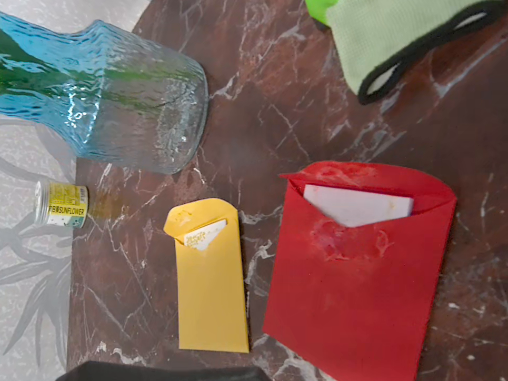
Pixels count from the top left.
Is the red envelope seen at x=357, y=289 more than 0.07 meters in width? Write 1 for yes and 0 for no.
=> 1
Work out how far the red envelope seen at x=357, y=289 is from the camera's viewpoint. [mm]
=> Somewhere near 208 millimeters.
